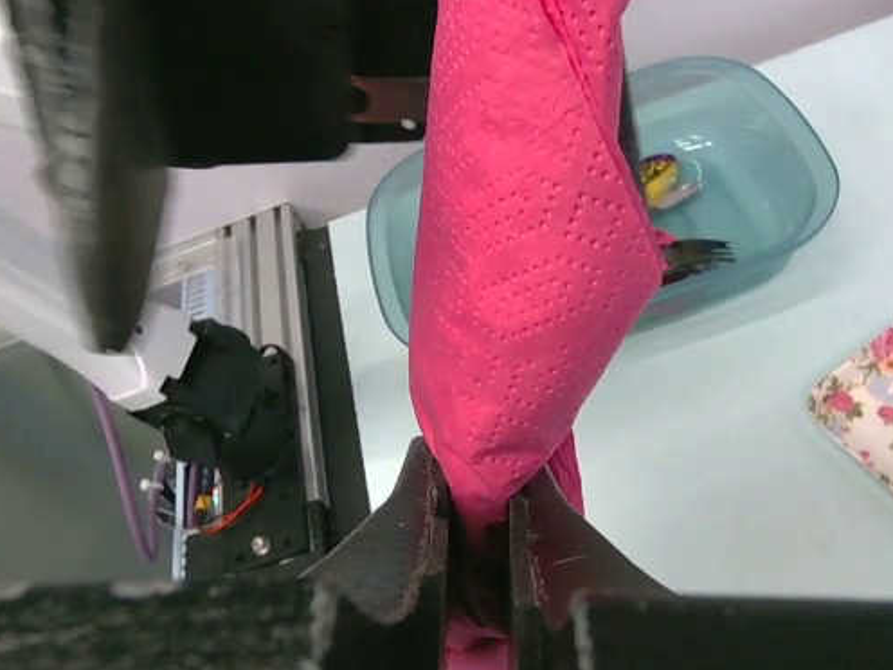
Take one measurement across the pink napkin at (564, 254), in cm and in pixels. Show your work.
True size ≈ 3.5 cm
Opposite edges: (418, 244), (659, 261)
Size in pixels = √((659 − 418)² + (261 − 244)²) = 242 px
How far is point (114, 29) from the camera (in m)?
0.107
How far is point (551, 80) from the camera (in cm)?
8.2
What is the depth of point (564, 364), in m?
0.097
